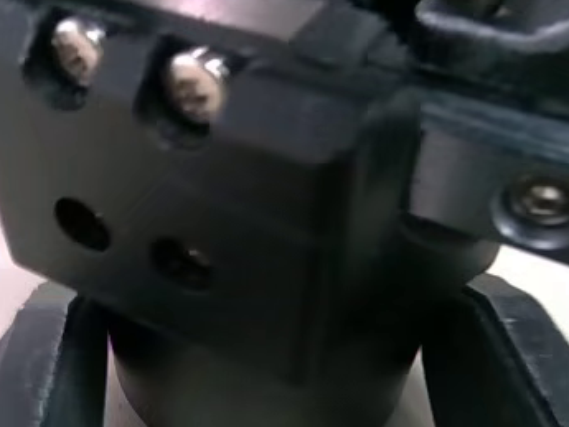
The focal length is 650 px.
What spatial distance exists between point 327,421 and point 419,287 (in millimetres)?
24

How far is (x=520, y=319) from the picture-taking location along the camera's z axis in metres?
0.073

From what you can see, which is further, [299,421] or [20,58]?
[299,421]

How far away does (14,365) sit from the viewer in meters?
0.063

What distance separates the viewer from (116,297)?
2.48 inches

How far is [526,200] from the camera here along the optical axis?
0.054 metres

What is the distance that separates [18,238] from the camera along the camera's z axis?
66 mm

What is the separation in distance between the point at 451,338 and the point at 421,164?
0.106 feet

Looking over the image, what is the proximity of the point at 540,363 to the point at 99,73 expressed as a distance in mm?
51

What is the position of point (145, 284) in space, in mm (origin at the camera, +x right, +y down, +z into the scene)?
(-13, 7, 59)

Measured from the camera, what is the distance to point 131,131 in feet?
0.173

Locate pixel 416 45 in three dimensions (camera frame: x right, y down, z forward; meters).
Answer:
(0.011, -0.014, 0.058)

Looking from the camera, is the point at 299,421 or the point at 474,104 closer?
the point at 474,104

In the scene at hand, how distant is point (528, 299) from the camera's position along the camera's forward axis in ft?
0.254

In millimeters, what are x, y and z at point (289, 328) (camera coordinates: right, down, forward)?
(0, 10, 54)

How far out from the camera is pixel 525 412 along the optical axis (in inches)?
2.56

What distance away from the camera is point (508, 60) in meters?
0.054

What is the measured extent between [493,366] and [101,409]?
46 millimetres
